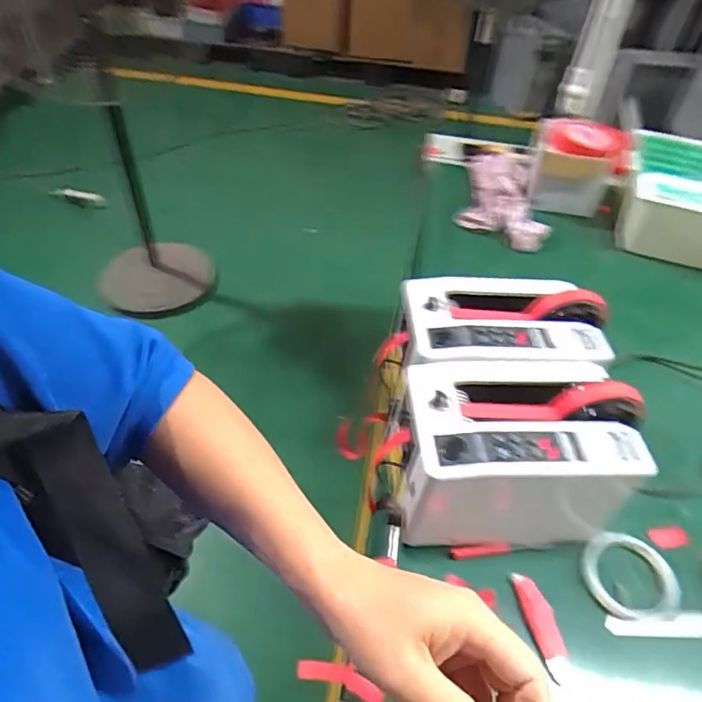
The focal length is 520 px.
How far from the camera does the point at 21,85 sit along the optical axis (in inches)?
91.33

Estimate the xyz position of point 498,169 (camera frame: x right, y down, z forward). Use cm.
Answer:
(29.9, -37.0, 106.6)

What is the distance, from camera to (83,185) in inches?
85.85

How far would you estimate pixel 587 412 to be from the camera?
0.510 m

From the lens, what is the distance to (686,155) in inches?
40.77

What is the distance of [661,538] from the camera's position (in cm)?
58.0

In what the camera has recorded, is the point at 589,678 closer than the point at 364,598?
No

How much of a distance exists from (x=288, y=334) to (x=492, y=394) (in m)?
1.308

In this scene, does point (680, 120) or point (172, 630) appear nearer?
point (172, 630)

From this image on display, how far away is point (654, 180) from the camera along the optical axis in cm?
104.6

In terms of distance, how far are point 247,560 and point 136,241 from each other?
65.04 inches

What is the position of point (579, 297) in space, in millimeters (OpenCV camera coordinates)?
(267, -63, 612)

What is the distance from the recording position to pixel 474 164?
43.45 inches

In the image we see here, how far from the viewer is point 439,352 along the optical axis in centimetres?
56.1

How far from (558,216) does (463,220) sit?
20.3cm

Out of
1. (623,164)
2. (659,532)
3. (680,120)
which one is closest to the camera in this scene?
(659,532)

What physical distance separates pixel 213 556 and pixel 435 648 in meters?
0.785

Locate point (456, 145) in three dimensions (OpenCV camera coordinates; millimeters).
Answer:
(251, -489, 1243)

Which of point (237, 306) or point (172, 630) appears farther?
point (237, 306)

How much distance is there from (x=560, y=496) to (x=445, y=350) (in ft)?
0.627

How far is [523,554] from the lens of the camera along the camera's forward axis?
56.2cm

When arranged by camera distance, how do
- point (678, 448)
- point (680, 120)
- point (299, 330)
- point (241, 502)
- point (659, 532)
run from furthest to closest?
point (680, 120) → point (299, 330) → point (678, 448) → point (659, 532) → point (241, 502)

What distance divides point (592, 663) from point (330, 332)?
130.1 cm
